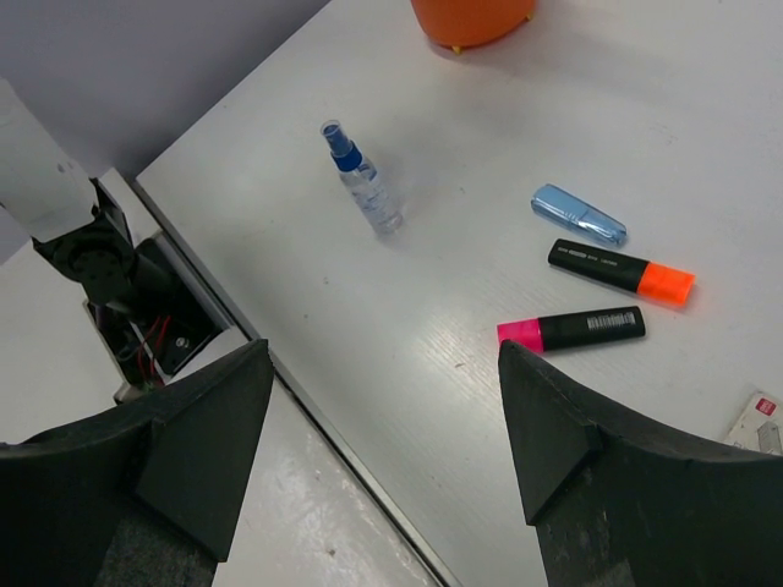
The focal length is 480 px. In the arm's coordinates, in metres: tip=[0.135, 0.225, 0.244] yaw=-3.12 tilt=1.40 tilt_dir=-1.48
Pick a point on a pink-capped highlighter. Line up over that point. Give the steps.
Pink-capped highlighter: pixel (571, 328)
Where the gripper would land: (511, 469)
Error right in the image ≈ 0.056 m
Error up in the image ≈ 0.094 m
Image right, in the arm's axes = (cos(yaw), sin(yaw)) = (cos(-3.12), sin(-3.12)) = (-1.000, -0.022)
Image up, in the arm's axes = (-sin(yaw), cos(yaw)) = (0.022, -1.000)
Move = error right × image right + error up × image up = 0.056 × (-1.000, -0.022) + 0.094 × (0.022, -1.000) = (-0.054, -0.095) m
New position = tip + move = (0.135, 0.225) + (-0.054, -0.095) = (0.081, 0.130) m
Length of the move = √((-0.054)² + (-0.095)²) = 0.109 m
Lined up to begin with (within 0.02 m)? 0.109 ≥ 0.02, so no
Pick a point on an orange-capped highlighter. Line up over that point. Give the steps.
Orange-capped highlighter: pixel (618, 270)
Where the gripper would land: (511, 469)
Error right in the image ≈ 0.097 m
Error up in the image ≈ 0.136 m
Image right, in the arm's axes = (cos(yaw), sin(yaw)) = (cos(-3.12), sin(-3.12)) = (-1.000, -0.022)
Image up, in the arm's axes = (-sin(yaw), cos(yaw)) = (0.022, -1.000)
Move = error right × image right + error up × image up = 0.097 × (-1.000, -0.022) + 0.136 × (0.022, -1.000) = (-0.094, -0.138) m
New position = tip + move = (0.135, 0.225) + (-0.094, -0.138) = (0.041, 0.087) m
Length of the move = √((-0.094)² + (-0.138)²) = 0.167 m
Lined up to begin with (within 0.02 m)? 0.167 ≥ 0.02, so no
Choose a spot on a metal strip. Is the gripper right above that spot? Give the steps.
Metal strip: pixel (345, 450)
Where the gripper would land: (511, 469)
Error right in the image ≈ -0.130 m
Error up in the image ≈ 0.021 m
Image right, in the arm's axes = (cos(yaw), sin(yaw)) = (cos(-3.12), sin(-3.12)) = (-1.000, -0.022)
Image up, in the arm's axes = (-sin(yaw), cos(yaw)) = (0.022, -1.000)
Move = error right × image right + error up × image up = -0.130 × (-1.000, -0.022) + 0.021 × (0.022, -1.000) = (0.130, -0.018) m
New position = tip + move = (0.135, 0.225) + (0.130, -0.018) = (0.265, 0.207) m
Length of the move = √(0.130² + (-0.018)²) = 0.131 m
Lined up (within 0.02 m)? 0.131 ≥ 0.02, so no
